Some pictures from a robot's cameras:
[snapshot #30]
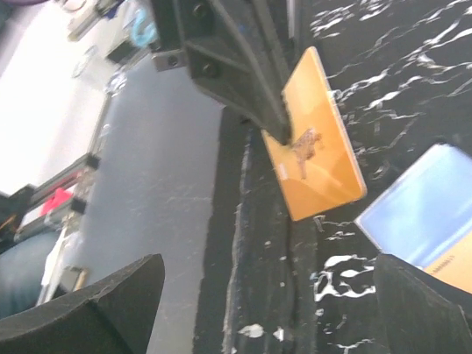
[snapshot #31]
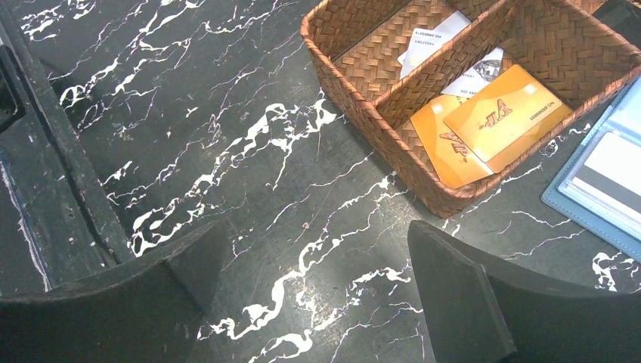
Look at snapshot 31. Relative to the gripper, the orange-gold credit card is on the right.
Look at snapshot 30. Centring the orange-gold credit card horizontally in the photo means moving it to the left.
